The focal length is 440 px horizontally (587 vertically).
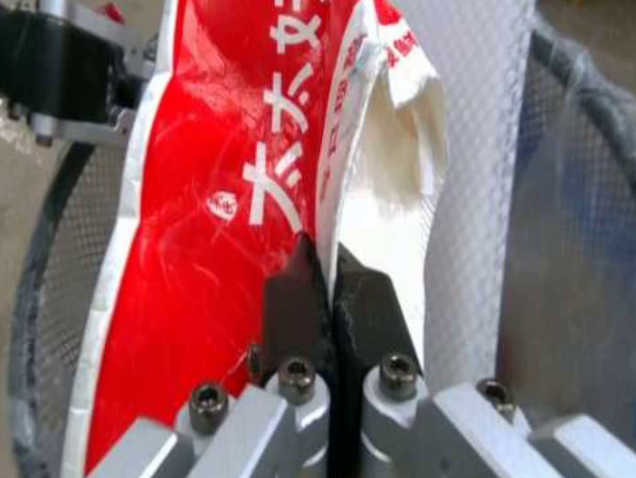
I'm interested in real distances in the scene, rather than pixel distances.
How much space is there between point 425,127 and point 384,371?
0.083 meters

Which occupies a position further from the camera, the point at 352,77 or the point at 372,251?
the point at 372,251

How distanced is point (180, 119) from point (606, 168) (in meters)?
0.163

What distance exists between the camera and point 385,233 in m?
0.154

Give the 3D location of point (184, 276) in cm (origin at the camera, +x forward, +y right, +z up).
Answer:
(14.5, -4.6, -0.9)

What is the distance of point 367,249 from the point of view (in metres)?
0.151

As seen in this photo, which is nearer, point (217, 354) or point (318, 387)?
point (318, 387)

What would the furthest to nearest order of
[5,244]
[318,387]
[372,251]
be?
[5,244] > [372,251] > [318,387]

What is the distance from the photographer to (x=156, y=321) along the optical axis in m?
0.140

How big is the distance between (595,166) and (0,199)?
2.971ft

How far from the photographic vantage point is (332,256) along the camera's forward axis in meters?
0.121

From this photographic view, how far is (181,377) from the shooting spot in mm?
138

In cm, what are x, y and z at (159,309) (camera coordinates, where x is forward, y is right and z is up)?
(14.1, -5.3, -1.7)

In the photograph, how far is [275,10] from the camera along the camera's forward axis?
16.5 cm

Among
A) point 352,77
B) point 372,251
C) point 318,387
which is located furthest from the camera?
point 372,251

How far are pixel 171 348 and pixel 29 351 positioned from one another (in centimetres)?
6.3

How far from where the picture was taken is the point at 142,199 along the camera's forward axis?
0.484 feet

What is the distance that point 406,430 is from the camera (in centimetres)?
8.6

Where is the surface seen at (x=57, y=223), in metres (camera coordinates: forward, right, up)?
(0.177, -0.110, 0.005)

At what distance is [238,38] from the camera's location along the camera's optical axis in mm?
165

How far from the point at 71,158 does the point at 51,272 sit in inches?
1.66

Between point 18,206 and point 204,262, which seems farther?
point 18,206

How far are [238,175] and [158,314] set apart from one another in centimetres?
4.6
